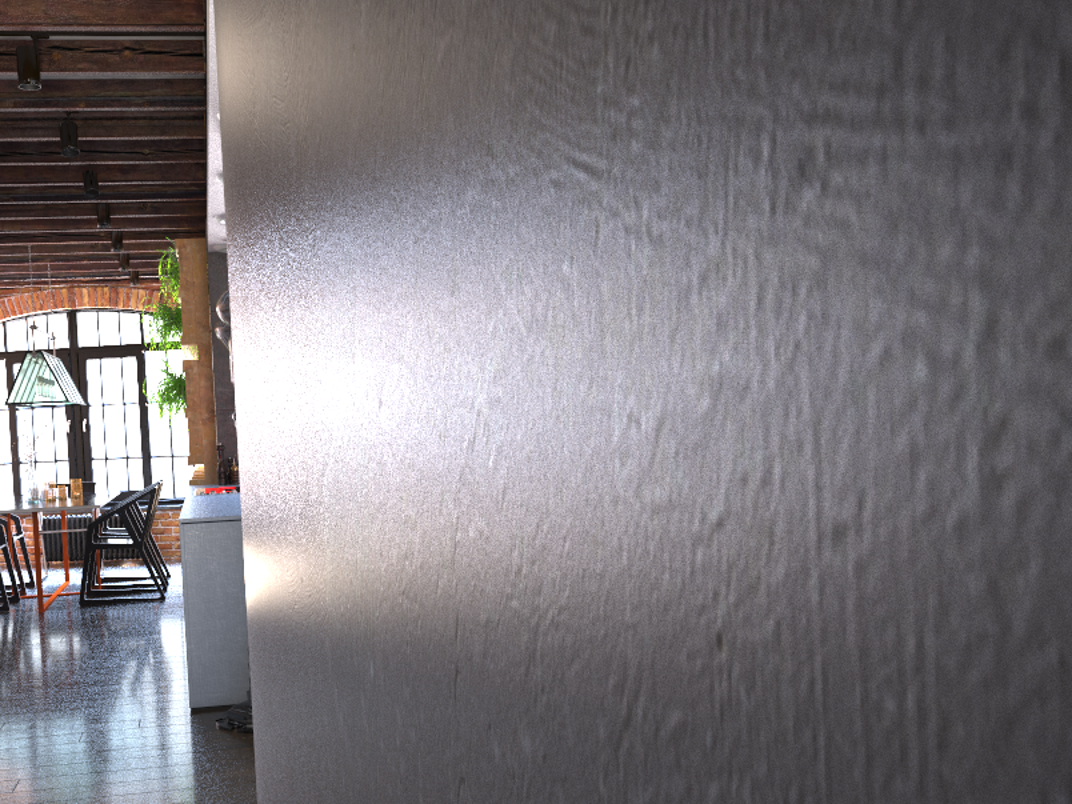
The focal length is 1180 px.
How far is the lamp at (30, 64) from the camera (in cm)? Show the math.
Opposite edges: (32, 37), (35, 91)
Physical size ≈ 20.2 cm
Size in pixels = √((35 - 32)² + (91 - 37)²) = 54 px
Distance = focal length × physical size / size in pixels = 1180 × 20.2 / 54 = 441.4 cm
